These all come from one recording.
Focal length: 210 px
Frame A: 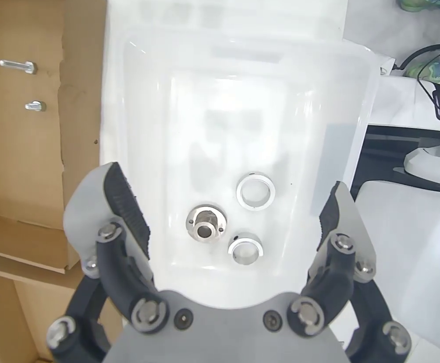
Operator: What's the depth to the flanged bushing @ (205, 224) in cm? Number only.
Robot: 26.7
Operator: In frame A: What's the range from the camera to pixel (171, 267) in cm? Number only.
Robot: 32.3
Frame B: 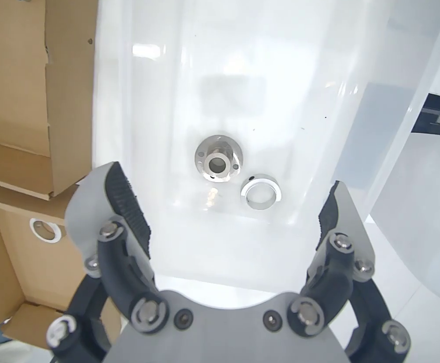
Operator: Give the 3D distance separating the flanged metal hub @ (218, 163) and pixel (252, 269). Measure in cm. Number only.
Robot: 18.4
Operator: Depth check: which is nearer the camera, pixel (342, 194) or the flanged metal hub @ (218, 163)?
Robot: pixel (342, 194)
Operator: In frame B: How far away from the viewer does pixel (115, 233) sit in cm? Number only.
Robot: 7.9
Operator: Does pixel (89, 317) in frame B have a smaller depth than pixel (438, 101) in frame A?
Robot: Yes.
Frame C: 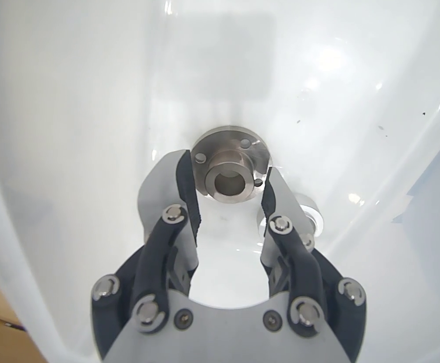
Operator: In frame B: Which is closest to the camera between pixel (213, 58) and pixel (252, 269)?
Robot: pixel (213, 58)
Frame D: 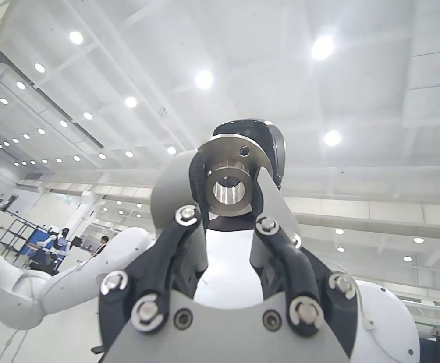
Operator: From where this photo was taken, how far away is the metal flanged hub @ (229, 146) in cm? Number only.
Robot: 13.2
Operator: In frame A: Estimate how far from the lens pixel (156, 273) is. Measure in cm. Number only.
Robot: 32.9
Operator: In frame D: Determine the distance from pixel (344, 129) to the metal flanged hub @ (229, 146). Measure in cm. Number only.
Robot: 560.6
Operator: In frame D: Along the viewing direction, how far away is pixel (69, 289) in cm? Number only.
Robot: 47.8
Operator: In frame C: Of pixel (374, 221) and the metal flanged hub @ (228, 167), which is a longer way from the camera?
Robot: pixel (374, 221)
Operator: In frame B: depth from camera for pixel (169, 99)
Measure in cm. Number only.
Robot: 22.6
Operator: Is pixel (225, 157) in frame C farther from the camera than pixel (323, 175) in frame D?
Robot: No.
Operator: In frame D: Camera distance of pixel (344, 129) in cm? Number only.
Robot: 475.1
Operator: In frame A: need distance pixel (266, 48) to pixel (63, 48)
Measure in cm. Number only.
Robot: 20.0
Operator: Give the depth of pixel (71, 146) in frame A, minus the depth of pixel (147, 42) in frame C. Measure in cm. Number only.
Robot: 11.0
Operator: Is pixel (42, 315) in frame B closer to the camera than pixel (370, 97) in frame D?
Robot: Yes.
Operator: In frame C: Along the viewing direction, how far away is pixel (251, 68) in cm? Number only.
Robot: 11.3
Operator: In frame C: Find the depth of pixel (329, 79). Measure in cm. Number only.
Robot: 11.2
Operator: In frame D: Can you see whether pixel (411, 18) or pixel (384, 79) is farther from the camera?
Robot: pixel (384, 79)
